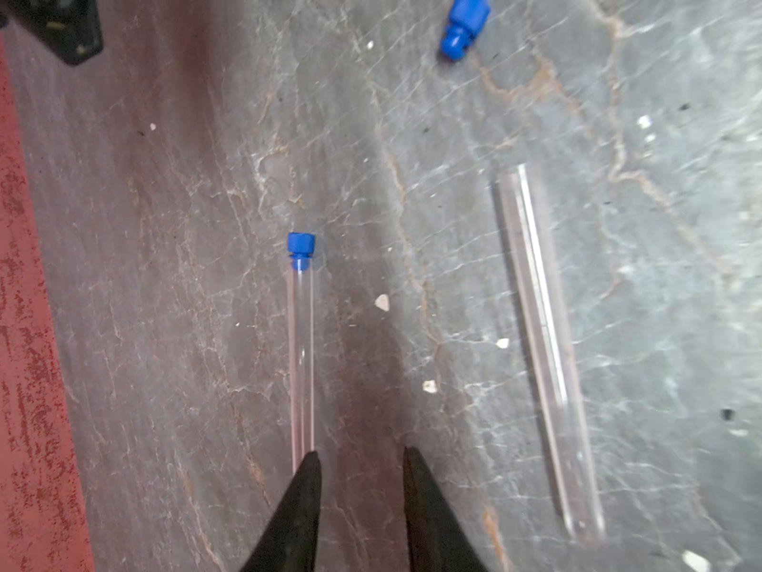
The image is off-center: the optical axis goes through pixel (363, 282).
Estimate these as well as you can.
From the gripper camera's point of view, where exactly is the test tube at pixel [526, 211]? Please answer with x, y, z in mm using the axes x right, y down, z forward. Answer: 71, -30, 140
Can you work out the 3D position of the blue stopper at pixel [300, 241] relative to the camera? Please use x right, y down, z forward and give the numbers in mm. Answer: -37, -23, 187
